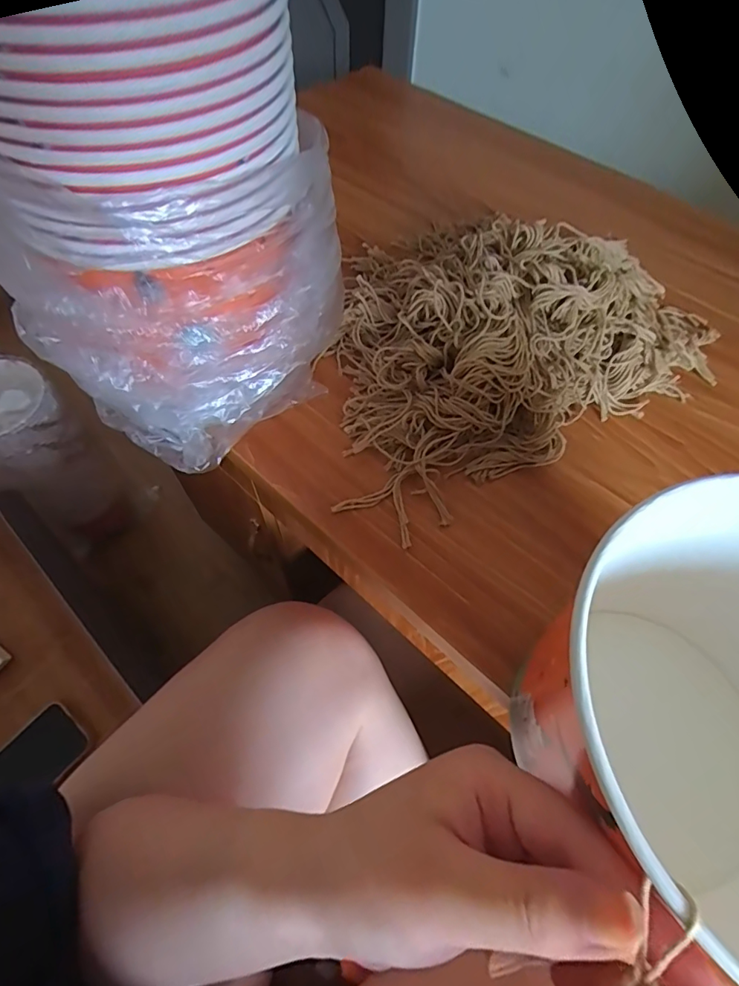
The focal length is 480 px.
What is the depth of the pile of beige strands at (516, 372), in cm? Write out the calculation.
Endpoints: (337, 367), (710, 367)
True size: about 28.2 cm
Size in the image = 710 - 337 = 373 px
Depth = focal length * true size / size in the image = 480 * 28.2 / 373 = 36.3 cm
